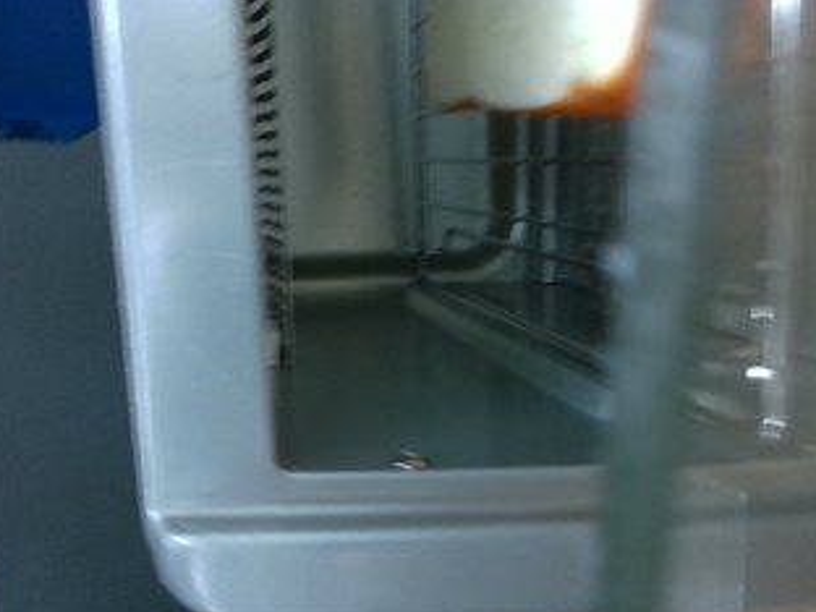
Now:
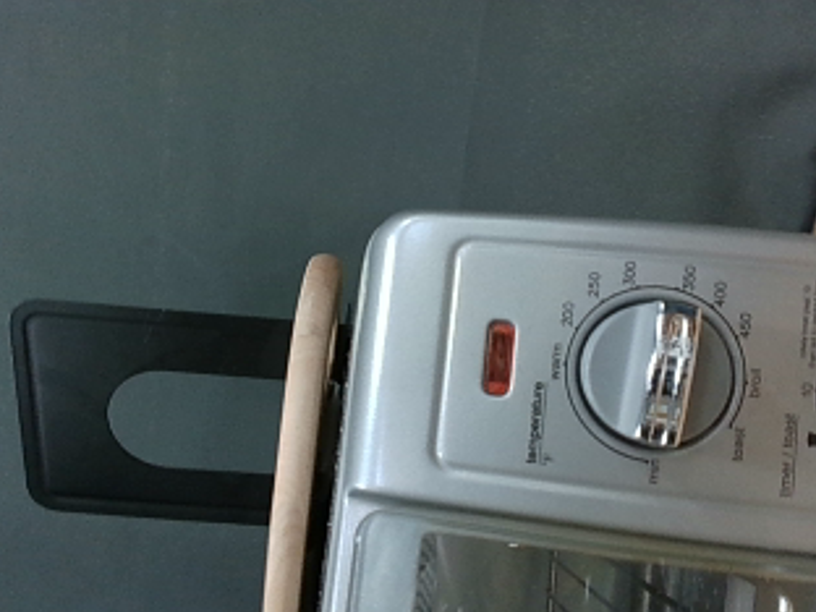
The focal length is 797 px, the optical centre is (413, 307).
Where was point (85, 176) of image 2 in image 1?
out of view
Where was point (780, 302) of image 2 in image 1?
out of view
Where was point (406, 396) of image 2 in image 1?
out of view
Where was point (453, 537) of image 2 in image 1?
out of view
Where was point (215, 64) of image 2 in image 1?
out of view
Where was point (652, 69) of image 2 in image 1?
out of view
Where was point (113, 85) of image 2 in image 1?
out of view
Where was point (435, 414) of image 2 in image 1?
out of view
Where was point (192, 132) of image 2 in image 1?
out of view
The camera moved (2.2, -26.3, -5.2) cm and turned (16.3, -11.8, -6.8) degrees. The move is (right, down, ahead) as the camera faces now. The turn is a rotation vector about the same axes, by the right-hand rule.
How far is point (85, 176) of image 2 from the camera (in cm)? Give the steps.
In image 1: out of view, so can't triangulate
Depth by eye ≈ 47.4 cm
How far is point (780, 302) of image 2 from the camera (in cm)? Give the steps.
In image 1: out of view, so can't triangulate
Depth by eye ≈ 20.0 cm
